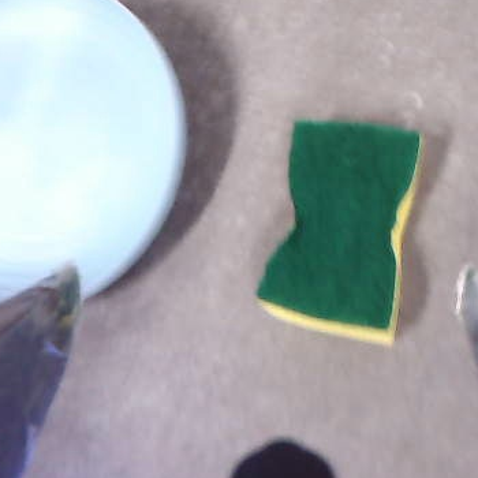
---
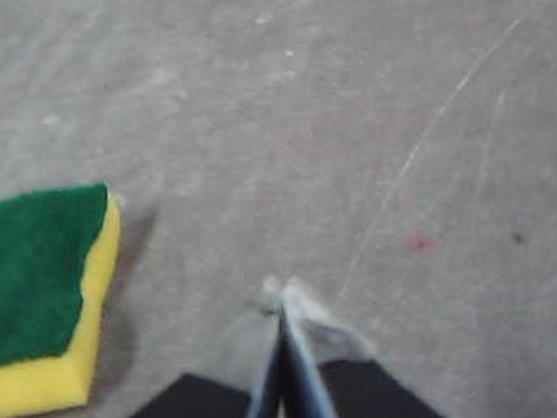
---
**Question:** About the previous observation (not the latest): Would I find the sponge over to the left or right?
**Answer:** Right.

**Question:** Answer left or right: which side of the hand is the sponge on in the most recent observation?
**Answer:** Left.

